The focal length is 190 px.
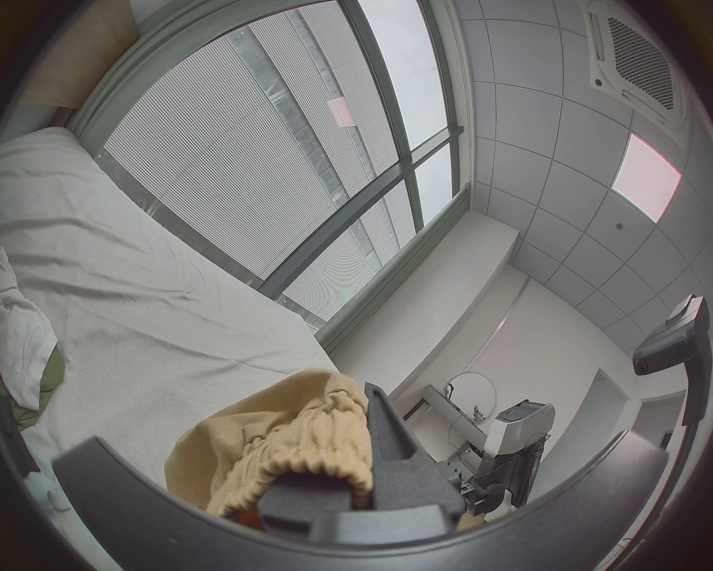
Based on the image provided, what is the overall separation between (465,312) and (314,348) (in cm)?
163.0

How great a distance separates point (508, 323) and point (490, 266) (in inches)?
37.11

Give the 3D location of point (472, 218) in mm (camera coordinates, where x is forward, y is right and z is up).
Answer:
(2376, 1649, 940)

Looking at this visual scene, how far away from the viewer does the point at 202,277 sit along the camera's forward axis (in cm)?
70.9

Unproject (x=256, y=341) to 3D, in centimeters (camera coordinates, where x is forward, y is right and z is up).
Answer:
(71.5, -40.4, -22.6)

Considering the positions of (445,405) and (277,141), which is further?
(445,405)

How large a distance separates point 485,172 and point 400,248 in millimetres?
1420

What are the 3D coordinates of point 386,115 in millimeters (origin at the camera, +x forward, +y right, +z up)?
(1185, 238, 1327)

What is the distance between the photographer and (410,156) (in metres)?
1.517

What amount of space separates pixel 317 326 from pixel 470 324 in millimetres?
2045

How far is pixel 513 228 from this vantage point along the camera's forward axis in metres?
2.093

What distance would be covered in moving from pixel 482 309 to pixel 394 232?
1.741 m

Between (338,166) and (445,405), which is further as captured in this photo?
(445,405)

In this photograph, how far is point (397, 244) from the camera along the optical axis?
209.1 centimetres

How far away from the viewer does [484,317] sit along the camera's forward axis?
238.0 centimetres

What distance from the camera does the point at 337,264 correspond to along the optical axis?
5.446 feet

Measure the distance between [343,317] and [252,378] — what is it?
1352mm

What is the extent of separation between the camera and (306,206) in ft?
4.156

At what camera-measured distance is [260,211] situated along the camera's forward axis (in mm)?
1076

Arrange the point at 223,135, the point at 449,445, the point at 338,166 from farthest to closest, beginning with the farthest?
the point at 449,445
the point at 338,166
the point at 223,135

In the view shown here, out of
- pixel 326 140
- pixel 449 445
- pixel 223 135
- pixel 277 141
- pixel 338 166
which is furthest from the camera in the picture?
pixel 449 445

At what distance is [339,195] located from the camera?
54.68 inches

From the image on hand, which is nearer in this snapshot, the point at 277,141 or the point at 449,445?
the point at 277,141
